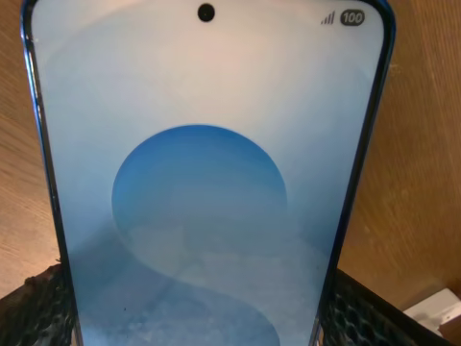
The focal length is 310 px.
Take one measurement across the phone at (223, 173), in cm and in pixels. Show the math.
Physical span ≈ 7.5 cm
Endpoints: (47, 173), (358, 173)
Span in pixels = 358 - 47 = 311 px
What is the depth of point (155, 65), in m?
0.066
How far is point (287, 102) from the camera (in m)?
0.068
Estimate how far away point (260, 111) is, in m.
0.069
